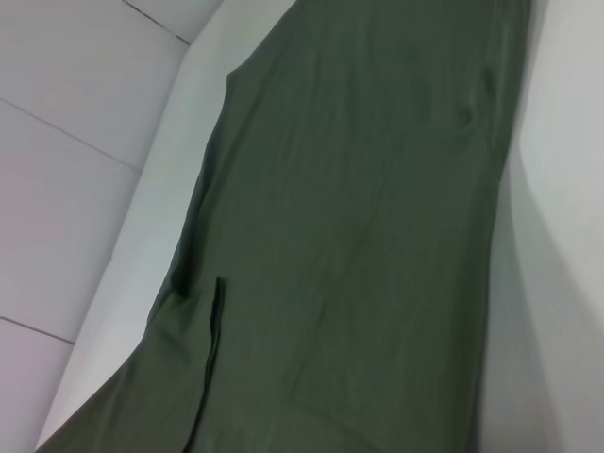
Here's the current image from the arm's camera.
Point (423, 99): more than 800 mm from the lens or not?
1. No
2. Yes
1. No
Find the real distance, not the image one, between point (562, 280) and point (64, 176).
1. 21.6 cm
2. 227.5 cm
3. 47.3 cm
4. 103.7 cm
4. 103.7 cm
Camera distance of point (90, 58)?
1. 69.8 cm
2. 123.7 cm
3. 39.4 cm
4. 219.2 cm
2. 123.7 cm
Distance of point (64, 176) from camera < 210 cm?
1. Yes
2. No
1. Yes
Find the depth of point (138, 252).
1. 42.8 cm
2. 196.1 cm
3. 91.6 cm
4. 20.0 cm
3. 91.6 cm
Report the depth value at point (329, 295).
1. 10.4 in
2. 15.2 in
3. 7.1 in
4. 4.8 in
2. 15.2 in
